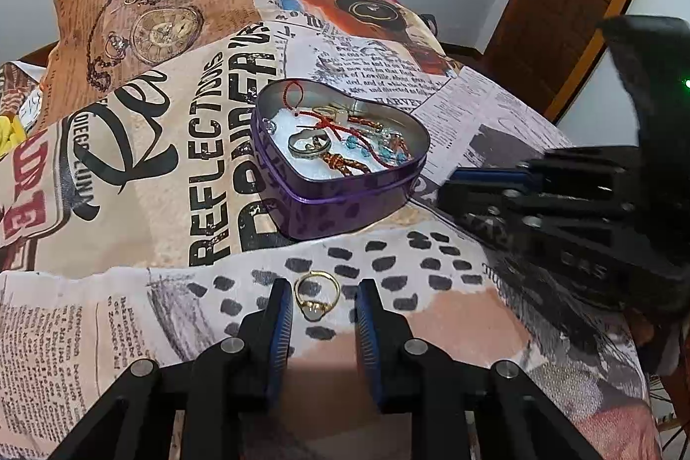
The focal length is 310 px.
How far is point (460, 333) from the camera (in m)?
0.109
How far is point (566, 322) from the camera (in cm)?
10.6
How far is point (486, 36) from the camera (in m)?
1.700
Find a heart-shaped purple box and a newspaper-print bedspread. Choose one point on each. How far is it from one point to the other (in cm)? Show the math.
Heart-shaped purple box: pixel (304, 207), depth ≈ 12.6 cm
Newspaper-print bedspread: pixel (123, 236), depth ≈ 13.9 cm
Gap across the image ≈ 10.3 cm
Depth gap = 13.9 − 12.6 = 1.3 cm
Straight-line distance = √(gap across the image² + depth gap²) = √(10.3² + 1.3²) = 10.4 cm
